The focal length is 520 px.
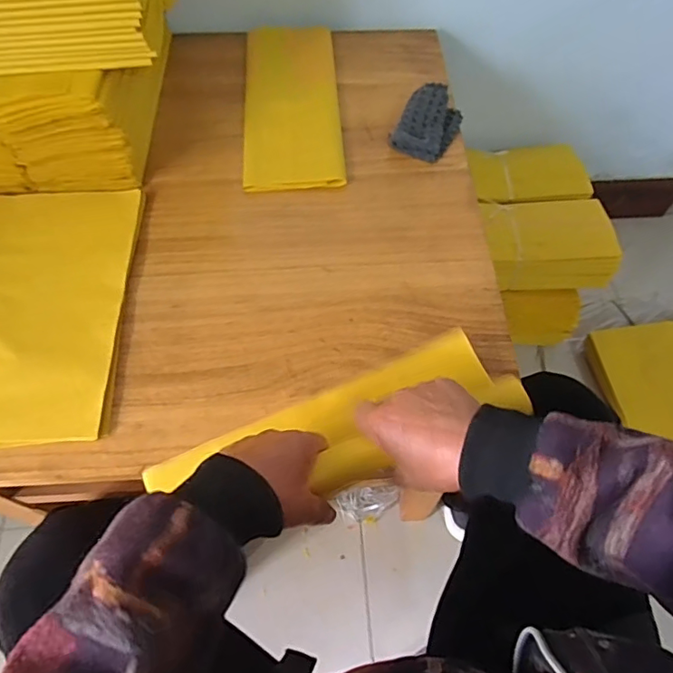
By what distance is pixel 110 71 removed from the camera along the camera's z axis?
56.2 cm

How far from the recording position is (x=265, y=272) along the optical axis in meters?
0.565

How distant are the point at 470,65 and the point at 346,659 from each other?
1.004m

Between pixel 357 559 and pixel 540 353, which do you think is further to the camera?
pixel 540 353

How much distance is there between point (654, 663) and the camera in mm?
237

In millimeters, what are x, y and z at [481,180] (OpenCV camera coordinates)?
(257, -276, 912)

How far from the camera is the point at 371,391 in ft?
1.557

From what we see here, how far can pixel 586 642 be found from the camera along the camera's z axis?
25.6 cm

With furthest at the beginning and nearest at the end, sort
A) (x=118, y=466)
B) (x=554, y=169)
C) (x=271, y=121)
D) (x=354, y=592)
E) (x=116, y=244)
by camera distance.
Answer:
(x=554, y=169) → (x=354, y=592) → (x=271, y=121) → (x=116, y=244) → (x=118, y=466)

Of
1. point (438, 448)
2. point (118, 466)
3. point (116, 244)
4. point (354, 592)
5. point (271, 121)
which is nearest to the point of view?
point (438, 448)

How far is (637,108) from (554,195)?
1.007 ft

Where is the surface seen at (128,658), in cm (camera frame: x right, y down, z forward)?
(-9.9, 15.3, 25.2)

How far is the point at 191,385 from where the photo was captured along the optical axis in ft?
1.633

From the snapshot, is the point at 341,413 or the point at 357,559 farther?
the point at 357,559

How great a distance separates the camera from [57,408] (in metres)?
0.482

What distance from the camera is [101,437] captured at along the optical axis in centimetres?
47.4

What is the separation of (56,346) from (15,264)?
119mm

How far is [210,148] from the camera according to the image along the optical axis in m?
0.657

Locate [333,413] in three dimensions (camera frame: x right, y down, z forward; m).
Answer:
(-0.002, 0.069, 0.472)

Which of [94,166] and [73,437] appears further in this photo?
[94,166]

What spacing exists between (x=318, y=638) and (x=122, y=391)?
54.1 centimetres

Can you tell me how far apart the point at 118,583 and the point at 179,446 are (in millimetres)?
206

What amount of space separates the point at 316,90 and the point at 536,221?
0.402 meters
